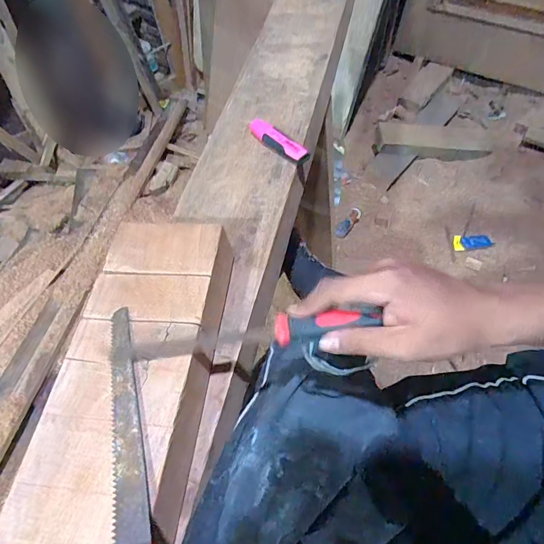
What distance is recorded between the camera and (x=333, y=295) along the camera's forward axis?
11.58 inches

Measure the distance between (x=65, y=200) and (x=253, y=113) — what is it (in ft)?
3.007

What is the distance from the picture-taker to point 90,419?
311mm

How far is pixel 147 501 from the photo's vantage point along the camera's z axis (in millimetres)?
268

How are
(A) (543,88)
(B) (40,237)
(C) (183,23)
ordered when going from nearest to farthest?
(B) (40,237)
(A) (543,88)
(C) (183,23)

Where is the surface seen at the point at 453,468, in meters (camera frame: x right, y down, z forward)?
(0.177, 0.192, 0.374)

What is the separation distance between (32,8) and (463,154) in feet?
5.552

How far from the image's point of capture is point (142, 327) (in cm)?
34.7

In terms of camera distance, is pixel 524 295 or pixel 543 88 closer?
pixel 524 295

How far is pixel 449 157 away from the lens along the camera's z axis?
145.6 centimetres

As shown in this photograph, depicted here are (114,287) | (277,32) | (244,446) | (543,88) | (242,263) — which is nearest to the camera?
(244,446)

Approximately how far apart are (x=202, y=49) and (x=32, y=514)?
1.875 m

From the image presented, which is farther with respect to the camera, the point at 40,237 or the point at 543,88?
the point at 543,88

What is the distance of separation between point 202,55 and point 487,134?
1.270 m

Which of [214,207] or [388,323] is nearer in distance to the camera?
[388,323]

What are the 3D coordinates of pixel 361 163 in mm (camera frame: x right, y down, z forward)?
(343, -415, 1463)

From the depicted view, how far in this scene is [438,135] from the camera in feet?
4.802

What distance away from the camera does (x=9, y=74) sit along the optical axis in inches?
48.37

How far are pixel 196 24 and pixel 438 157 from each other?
117.0 cm

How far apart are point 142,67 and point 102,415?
181.9 cm

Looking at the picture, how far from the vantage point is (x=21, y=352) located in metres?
0.855

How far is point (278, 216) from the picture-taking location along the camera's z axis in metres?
0.467

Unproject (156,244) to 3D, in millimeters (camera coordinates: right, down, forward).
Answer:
(-119, -28, 396)
